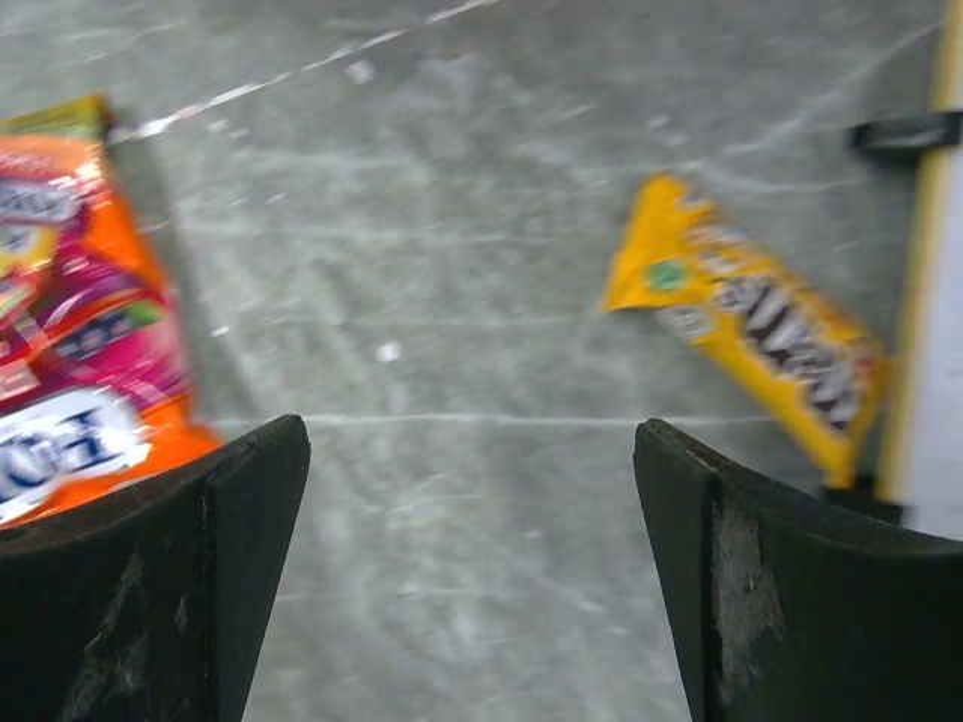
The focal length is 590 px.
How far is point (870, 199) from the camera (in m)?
0.250
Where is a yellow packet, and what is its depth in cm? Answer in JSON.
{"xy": [807, 360], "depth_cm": 22.0}
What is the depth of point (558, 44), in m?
0.238
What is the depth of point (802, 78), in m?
0.245
